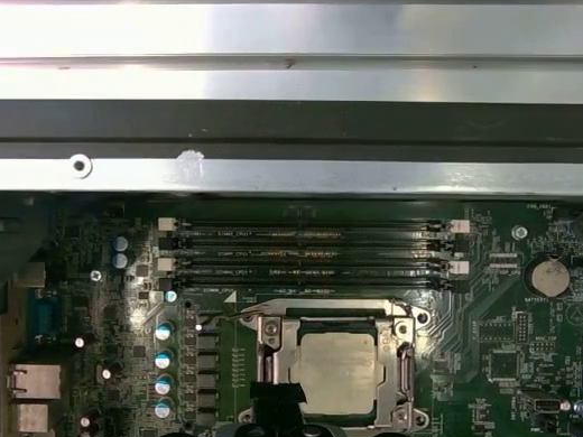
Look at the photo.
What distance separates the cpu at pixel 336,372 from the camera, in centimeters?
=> 23.5 cm.
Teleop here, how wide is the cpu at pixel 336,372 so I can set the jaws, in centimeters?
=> 4.7 cm.
